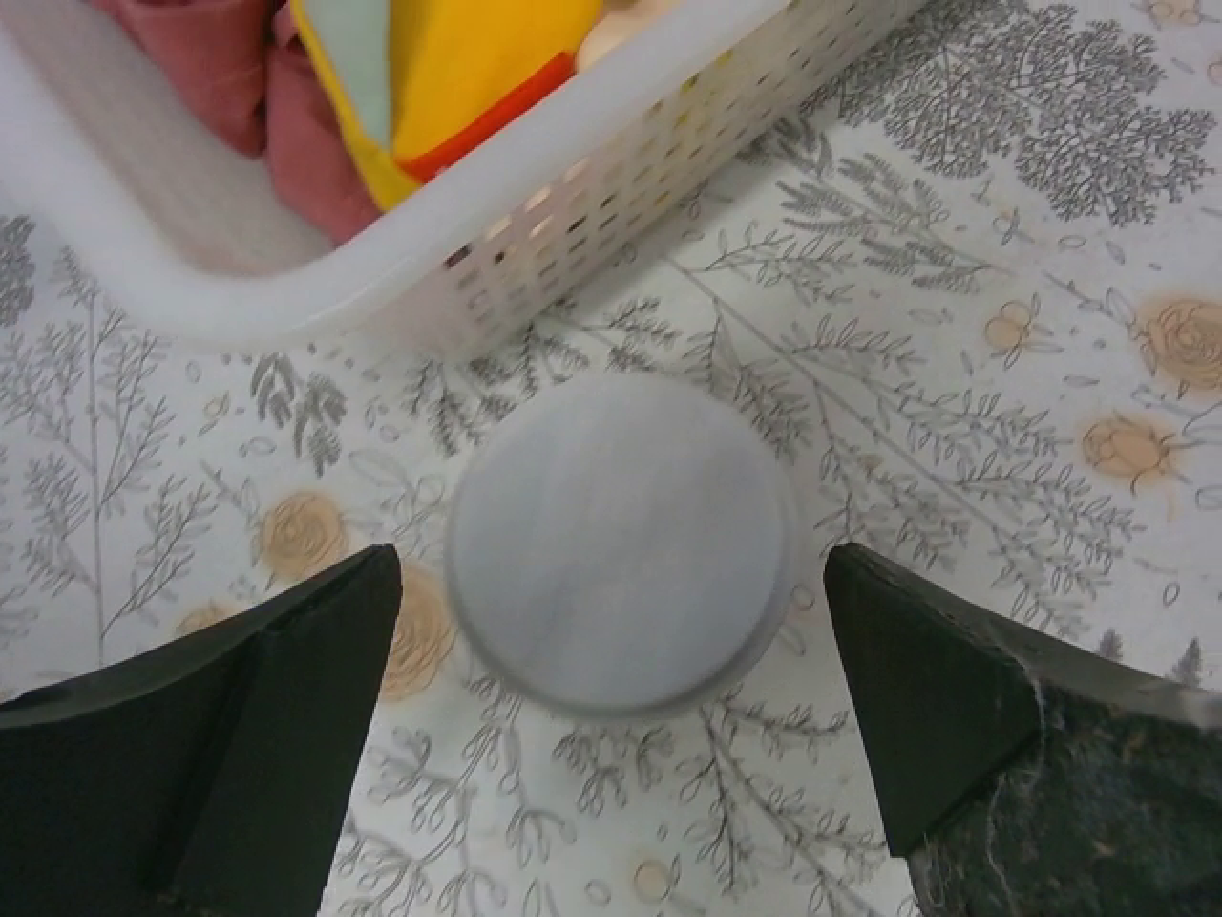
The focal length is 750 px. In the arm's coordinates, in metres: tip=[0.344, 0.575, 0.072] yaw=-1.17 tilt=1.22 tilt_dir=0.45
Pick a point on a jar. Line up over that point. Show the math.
Jar: pixel (621, 541)
Going straight down, the gripper lands at: (614, 560)
Gap right in the picture ~ 0.004 m
Gap up in the picture ~ -0.001 m
Picture right, in the arm's axes = (cos(yaw), sin(yaw)) = (cos(-1.17), sin(-1.17)) = (0.390, -0.921)
Picture up, in the arm's axes = (-sin(yaw), cos(yaw)) = (0.921, 0.390)
Move = gap right * picture right + gap up * picture up = 0.004 * (0.390, -0.921) + (-0.001) * (0.921, 0.390) = (0.001, -0.004) m
New position = tip + move = (0.344, 0.575) + (0.001, -0.004) = (0.345, 0.571) m
Length of the move = sqrt(0.001**2 + (-0.004)**2) = 0.004 m
Lined up to begin with (within 0.02 m)? 0.004 < 0.02, so yes
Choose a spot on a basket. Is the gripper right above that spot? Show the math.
Basket: pixel (631, 182)
Going straight down, the gripper lands at: (614, 560)
Gap right in the picture ~ 0.004 m
Gap up in the picture ~ 0.097 m
Picture right, in the arm's axes = (cos(yaw), sin(yaw)) = (cos(-1.17), sin(-1.17)) = (0.390, -0.921)
Picture up, in the arm's axes = (-sin(yaw), cos(yaw)) = (0.921, 0.390)
Move = gap right * picture right + gap up * picture up = 0.004 * (0.390, -0.921) + 0.097 * (0.921, 0.390) = (0.091, 0.034) m
New position = tip + move = (0.344, 0.575) + (0.091, 0.034) = (0.435, 0.609) m
Length of the move = sqrt(0.091**2 + 0.034**2) = 0.097 m
Lined up (within 0.02 m)? 0.097 >= 0.02, so no
